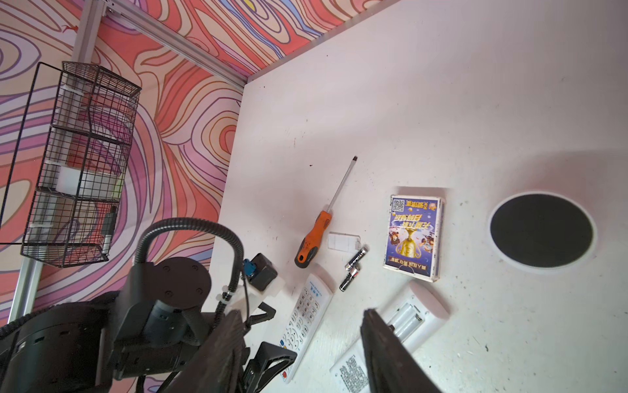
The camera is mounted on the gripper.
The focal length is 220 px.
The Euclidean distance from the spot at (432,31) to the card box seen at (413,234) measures 26.8 centimetres.
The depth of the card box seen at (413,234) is 26.4 centimetres.
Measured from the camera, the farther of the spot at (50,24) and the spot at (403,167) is the spot at (50,24).
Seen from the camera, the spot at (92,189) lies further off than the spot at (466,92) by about 15.5 centimetres.
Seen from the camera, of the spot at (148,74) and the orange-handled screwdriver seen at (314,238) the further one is the spot at (148,74).
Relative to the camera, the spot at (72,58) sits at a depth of 49.5 centimetres.
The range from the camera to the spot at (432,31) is 30.8 centimetres.
